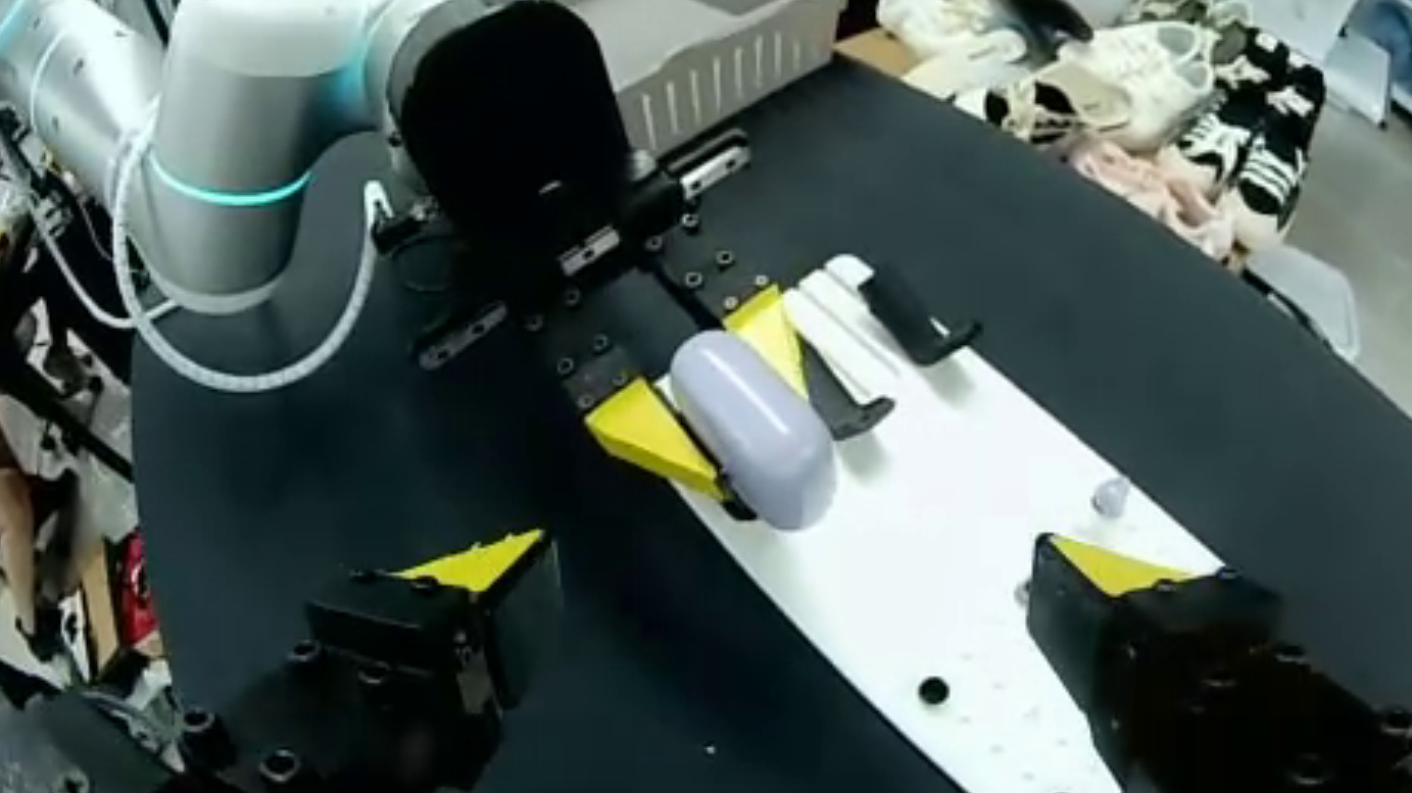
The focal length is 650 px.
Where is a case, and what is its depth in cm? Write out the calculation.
Position in the image: (758, 427)
Opposite edges: (695, 334), (819, 516)
Size in the image = sqrt((819 - 695)^2 + (516 - 334)^2) = 220 px
Real size ≈ 5.3 cm
Depth = focal length * real size / size in the image = 650 * 5.3 / 220 = 15.7 cm
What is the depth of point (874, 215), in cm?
40.9
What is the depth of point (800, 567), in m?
0.267
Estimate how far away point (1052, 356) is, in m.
0.337
